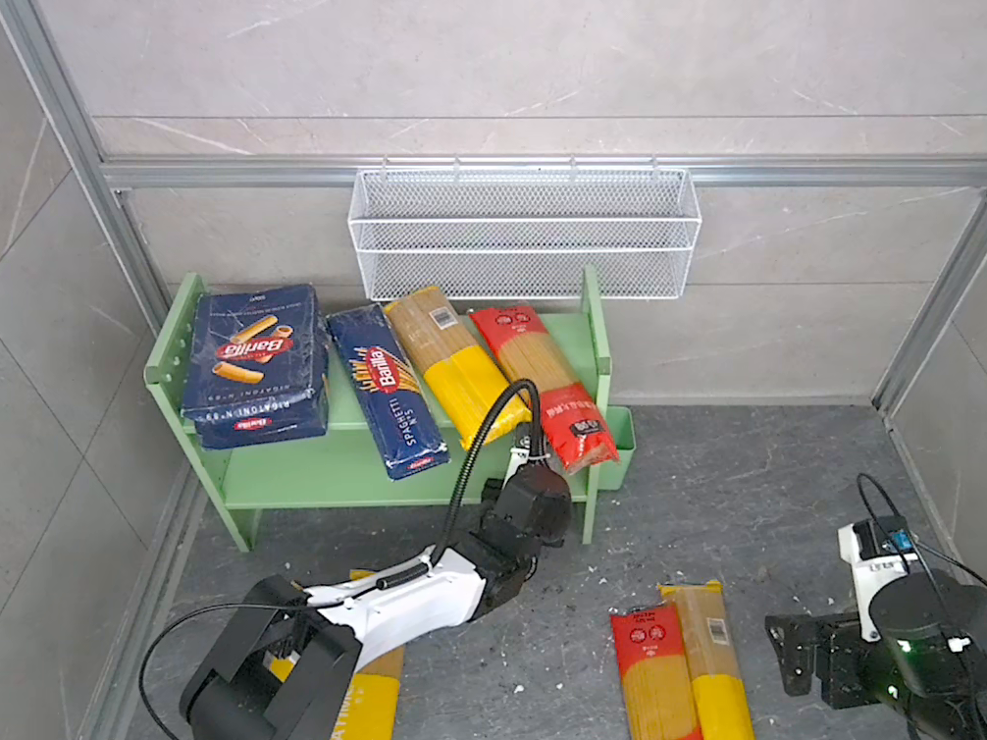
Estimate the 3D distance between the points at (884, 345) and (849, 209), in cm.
28.6
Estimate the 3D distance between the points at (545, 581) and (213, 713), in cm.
57.3
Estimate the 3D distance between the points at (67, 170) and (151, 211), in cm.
11.4
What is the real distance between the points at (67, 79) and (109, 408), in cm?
40.6
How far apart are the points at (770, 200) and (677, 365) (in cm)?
30.4
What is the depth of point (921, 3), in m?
0.799
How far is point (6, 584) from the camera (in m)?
0.797
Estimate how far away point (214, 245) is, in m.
1.027
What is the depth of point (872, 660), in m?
0.536
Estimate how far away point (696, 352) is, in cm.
118.8
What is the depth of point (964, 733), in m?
0.450
